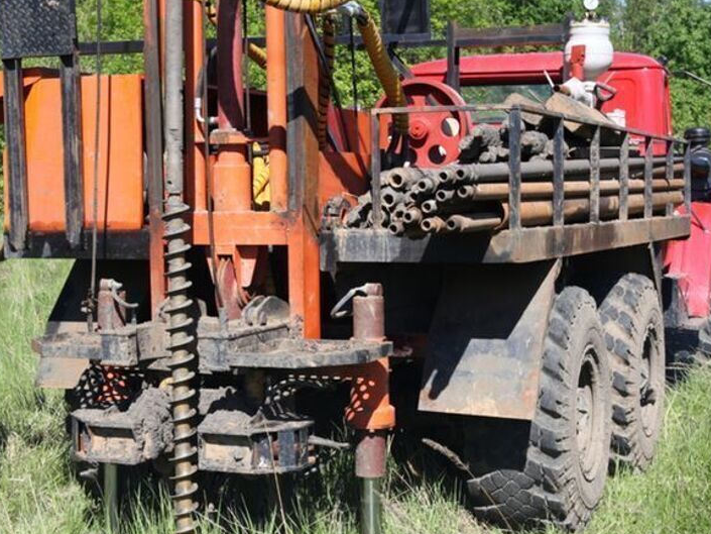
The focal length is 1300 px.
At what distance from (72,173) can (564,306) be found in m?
2.08

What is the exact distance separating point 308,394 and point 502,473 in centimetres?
126

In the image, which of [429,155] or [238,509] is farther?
[429,155]

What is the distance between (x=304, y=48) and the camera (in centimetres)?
496

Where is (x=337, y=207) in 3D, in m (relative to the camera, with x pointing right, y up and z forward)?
(-0.07, 0.24, 5.15)

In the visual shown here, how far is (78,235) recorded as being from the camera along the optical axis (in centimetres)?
508

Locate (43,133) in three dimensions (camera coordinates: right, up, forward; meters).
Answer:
(-1.24, 0.53, 5.12)

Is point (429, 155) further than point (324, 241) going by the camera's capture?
Yes

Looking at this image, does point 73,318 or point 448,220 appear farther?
point 73,318

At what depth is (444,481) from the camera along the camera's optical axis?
599cm

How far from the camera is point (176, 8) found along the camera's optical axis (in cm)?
467

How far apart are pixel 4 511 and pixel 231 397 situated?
4.17 ft

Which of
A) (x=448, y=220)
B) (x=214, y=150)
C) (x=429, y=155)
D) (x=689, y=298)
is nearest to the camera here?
(x=448, y=220)

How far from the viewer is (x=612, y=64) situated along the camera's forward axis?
26.8 ft

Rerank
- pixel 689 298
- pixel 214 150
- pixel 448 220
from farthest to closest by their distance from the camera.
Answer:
pixel 689 298
pixel 214 150
pixel 448 220

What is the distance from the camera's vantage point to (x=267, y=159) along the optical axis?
17.2 ft

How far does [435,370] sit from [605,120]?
176cm

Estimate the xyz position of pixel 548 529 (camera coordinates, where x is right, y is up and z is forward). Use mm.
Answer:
(775, -1057, 5288)

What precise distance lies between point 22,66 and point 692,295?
5335 mm

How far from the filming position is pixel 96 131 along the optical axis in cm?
498

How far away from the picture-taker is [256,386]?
15.4 feet

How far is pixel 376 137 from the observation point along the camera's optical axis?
487cm

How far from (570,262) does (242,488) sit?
72.3 inches
